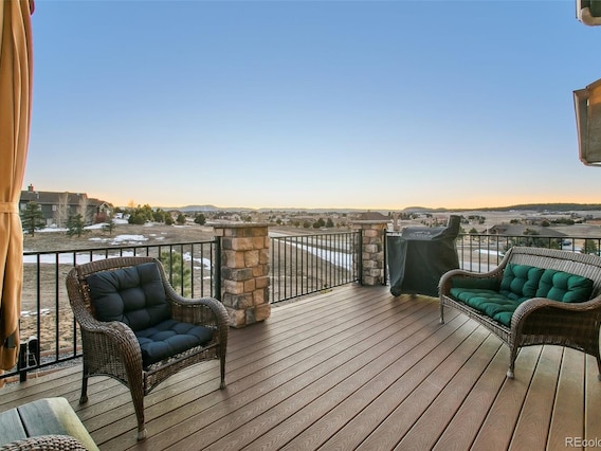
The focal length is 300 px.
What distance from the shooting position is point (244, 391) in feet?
6.91

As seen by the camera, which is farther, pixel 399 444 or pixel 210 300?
pixel 210 300

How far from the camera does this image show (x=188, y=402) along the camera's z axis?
1.97m

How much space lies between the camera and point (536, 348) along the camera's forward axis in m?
2.82

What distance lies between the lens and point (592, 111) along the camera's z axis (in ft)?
11.5

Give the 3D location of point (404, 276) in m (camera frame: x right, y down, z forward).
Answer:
(1.57, 0.77, 4.57)

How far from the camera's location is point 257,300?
11.5ft

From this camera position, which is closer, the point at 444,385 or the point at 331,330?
the point at 444,385

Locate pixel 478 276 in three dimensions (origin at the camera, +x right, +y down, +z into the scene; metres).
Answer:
(2.00, 0.58, 3.43)

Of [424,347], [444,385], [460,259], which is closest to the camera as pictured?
[444,385]

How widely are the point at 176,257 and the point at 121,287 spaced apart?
5.97 m

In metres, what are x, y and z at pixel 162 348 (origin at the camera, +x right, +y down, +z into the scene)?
(-0.85, 0.76, 1.85)

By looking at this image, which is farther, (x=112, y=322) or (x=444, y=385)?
(x=444, y=385)

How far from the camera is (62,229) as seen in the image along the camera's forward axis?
3718 millimetres

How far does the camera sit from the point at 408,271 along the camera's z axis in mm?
4572

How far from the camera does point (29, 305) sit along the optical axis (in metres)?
5.01

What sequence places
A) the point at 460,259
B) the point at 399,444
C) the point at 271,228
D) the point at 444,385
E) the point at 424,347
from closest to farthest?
1. the point at 399,444
2. the point at 444,385
3. the point at 424,347
4. the point at 271,228
5. the point at 460,259

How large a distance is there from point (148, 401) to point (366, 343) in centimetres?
190

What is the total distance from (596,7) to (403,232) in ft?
10.2

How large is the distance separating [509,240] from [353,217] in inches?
97.0

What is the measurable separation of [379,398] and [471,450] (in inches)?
22.7

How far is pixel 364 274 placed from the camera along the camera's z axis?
5380mm

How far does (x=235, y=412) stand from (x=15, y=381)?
67.2 inches
